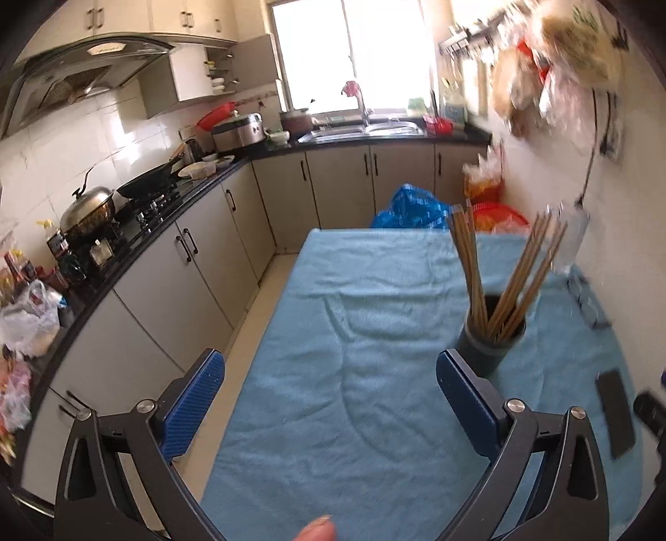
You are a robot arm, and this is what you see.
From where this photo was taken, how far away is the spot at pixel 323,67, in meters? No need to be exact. Roughly 1.42 m from the viewpoint.
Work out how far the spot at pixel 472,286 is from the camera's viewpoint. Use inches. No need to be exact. Roughly 10 in from the viewpoint.
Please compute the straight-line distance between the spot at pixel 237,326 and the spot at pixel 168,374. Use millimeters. Just about 561 mm.
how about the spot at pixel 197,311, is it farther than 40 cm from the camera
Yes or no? Yes.
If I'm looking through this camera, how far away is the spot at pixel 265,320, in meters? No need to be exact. 1.41 m.
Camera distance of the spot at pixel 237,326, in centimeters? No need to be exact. About 134 cm from the camera.
